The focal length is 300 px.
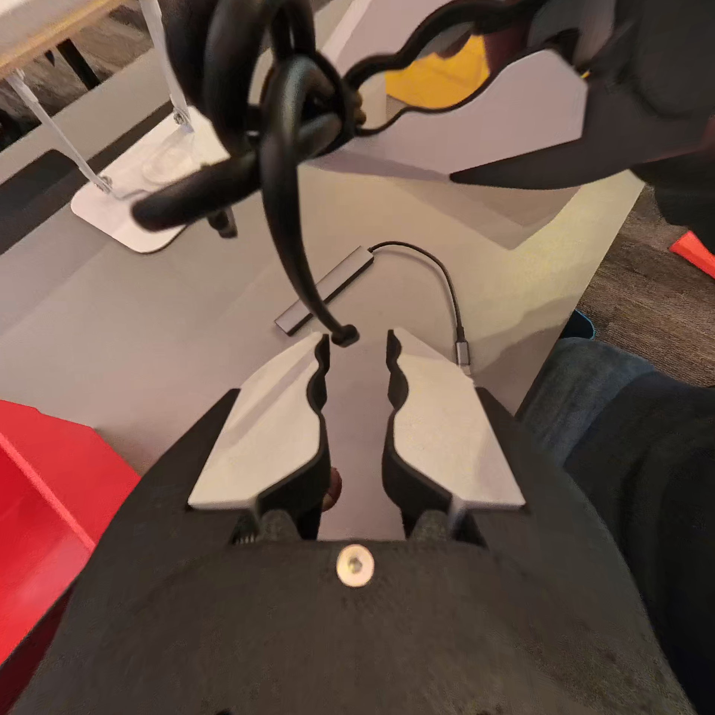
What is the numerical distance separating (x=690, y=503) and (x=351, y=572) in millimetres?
246

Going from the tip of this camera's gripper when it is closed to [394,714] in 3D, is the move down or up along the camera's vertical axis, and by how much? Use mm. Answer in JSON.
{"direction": "down", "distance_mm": 53}

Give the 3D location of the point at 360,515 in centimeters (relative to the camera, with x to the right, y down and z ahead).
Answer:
(0.2, 12.4, 23.4)

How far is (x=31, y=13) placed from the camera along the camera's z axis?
211 mm

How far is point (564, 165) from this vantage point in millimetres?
101

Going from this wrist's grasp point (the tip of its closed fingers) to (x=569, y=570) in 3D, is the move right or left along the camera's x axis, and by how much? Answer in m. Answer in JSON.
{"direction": "right", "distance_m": 0.036}

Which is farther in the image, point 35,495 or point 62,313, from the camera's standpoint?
point 62,313

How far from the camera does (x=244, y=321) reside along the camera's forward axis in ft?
0.998

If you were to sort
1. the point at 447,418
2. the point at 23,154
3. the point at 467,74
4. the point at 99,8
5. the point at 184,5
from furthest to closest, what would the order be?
the point at 23,154
the point at 467,74
the point at 99,8
the point at 447,418
the point at 184,5

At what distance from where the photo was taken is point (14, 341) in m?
0.317

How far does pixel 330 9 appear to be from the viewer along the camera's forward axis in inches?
19.98

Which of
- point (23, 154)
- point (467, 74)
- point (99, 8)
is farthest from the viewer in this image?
point (23, 154)

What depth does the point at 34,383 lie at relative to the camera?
0.976 feet

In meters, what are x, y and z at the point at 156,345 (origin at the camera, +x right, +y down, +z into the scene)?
(-0.203, -0.012, 0.303)

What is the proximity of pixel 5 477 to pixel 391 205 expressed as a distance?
0.428 meters

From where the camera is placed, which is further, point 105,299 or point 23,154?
point 23,154

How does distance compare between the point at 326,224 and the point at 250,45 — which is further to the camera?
the point at 326,224

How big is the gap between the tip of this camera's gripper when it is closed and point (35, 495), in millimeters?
323

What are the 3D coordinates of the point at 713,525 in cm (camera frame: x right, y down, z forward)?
(19.7, 9.3, 16.6)

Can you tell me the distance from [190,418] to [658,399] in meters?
0.422

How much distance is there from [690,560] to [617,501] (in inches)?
1.98

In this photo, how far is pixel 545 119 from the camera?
0.313 feet

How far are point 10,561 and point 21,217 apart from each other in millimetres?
402

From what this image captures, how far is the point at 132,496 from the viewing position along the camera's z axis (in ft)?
0.208

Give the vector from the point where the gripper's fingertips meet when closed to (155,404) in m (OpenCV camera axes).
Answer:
(-0.189, 0.054, 0.137)

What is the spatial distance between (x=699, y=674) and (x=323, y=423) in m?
0.231

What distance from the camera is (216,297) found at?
12.52 inches
